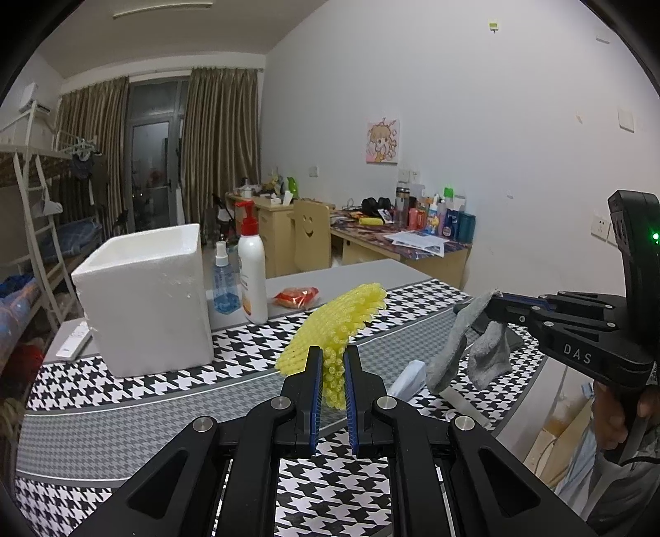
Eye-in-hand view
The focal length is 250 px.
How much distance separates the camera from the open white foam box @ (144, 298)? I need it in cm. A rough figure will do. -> 23 centimetres
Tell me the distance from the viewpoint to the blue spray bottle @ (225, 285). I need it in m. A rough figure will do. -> 0.42 metres
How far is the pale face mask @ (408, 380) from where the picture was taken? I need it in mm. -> 258 millimetres
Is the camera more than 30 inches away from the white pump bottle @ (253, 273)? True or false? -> False
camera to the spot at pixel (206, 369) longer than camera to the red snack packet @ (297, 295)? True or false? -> False
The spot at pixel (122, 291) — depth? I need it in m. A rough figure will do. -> 0.22 metres
